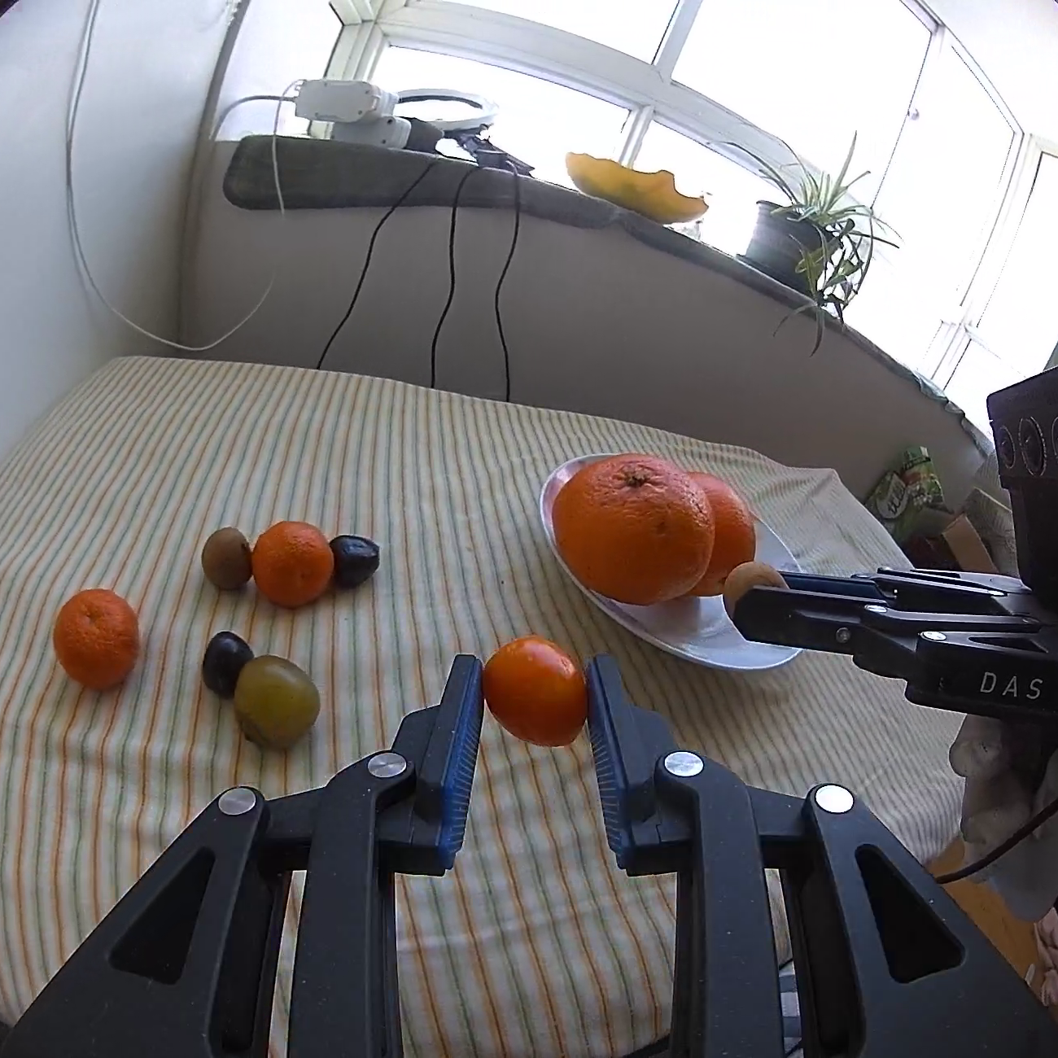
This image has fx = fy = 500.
If a robot correctly reported which side of the small brown fruit at pixel (225, 556) the big navel orange at pixel (632, 519) is on, what did it report, right or left? Answer in JSON.

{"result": "right"}

Which direction, left or right as seen in the image, should the small brown fruit at pixel (225, 556) be nudged to get it closer to the big navel orange at pixel (632, 519)? Answer in JSON.

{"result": "right"}

